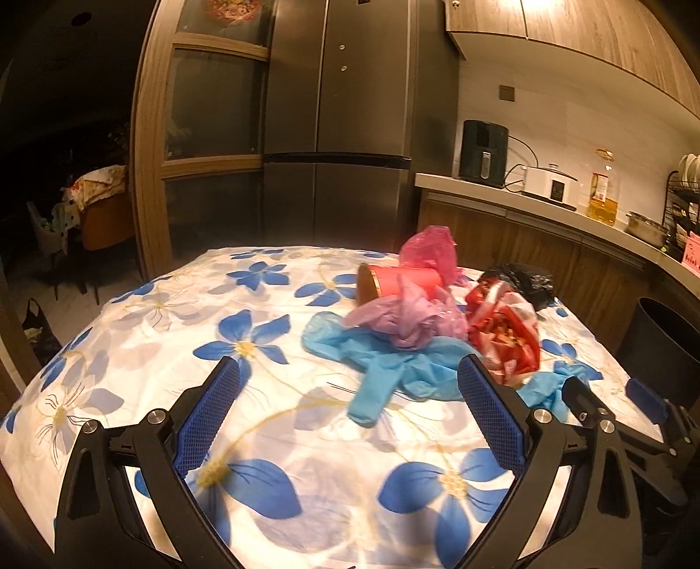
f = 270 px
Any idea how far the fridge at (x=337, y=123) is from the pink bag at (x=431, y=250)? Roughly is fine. about 75 cm
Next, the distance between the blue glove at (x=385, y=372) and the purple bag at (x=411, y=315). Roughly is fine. about 5 cm
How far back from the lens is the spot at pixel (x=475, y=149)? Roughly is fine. about 98 cm
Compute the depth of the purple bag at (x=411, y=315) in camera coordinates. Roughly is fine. about 20 cm
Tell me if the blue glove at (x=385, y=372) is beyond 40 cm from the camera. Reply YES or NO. NO
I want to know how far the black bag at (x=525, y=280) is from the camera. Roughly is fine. about 30 cm
